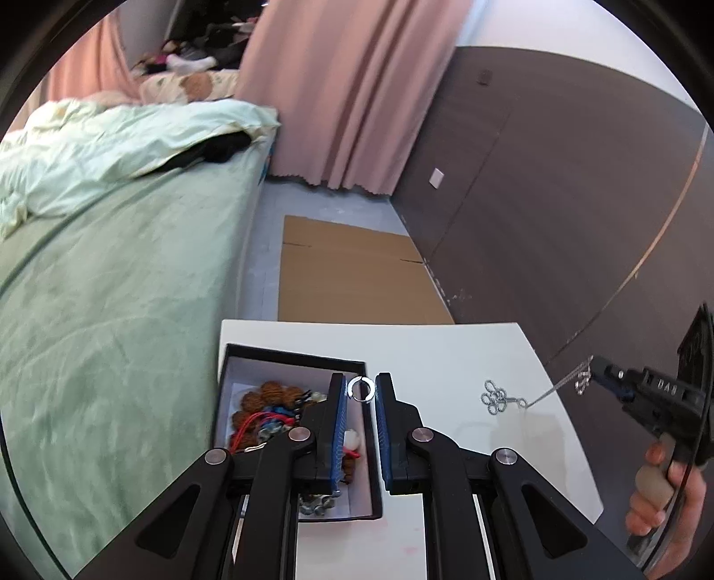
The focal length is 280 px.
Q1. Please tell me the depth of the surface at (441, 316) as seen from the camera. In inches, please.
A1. 42.3 in.

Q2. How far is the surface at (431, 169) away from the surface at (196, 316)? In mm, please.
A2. 1371 mm.

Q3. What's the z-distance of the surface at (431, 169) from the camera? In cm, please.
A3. 126.5 cm.

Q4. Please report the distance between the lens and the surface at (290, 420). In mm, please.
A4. 185 mm.

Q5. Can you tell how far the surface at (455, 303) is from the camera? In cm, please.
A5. 108.3 cm.

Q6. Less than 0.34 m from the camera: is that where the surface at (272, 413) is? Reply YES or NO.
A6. YES.

